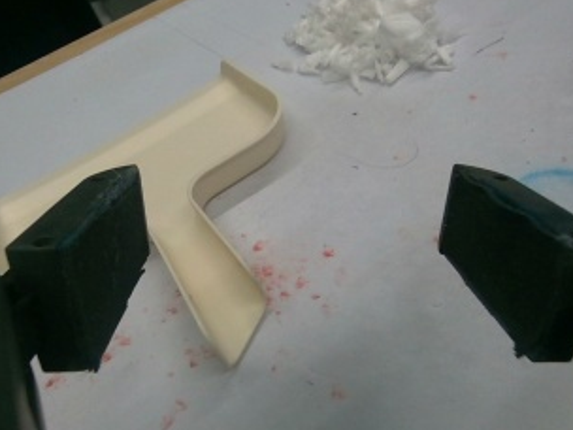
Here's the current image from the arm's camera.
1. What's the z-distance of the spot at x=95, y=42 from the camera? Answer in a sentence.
From the look of it, the spot at x=95, y=42 is 43.6 cm from the camera.
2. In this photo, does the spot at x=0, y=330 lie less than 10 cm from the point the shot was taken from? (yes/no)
Yes
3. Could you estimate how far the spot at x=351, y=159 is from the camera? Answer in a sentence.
From the lens, the spot at x=351, y=159 is about 21.5 cm away.
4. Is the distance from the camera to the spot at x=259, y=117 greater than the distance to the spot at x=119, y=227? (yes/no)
Yes
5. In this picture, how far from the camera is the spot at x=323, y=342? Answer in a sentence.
In camera coordinates, the spot at x=323, y=342 has a depth of 15.4 cm.
